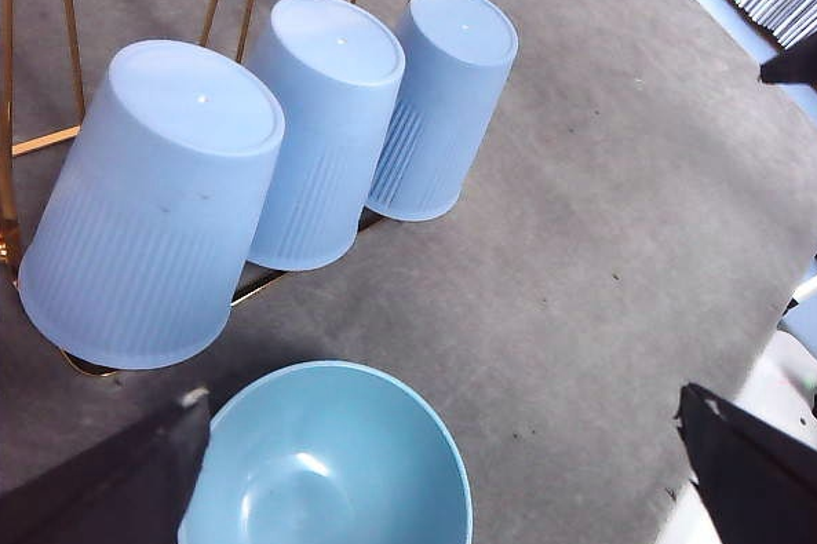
Does the hand's line of travel pass the tilted cup @ (146, 201) at a distance of 4 centimetres or less? Return JSON.
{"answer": false}
how far left right up down to get on the bowl @ (332, 490)
[centimetres] Return JSON. Count right and up as positive.
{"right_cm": -5.4, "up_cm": -13.7}
how far is the tilted cup @ (146, 201) in front of gripper along the direction its pointing
[centimetres] Return JSON.
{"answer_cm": 9.4}
How far is the bowl @ (332, 490) in front of your fingers, counting only the gripper's forward direction? [centimetres] Return JSON.
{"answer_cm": 13.4}
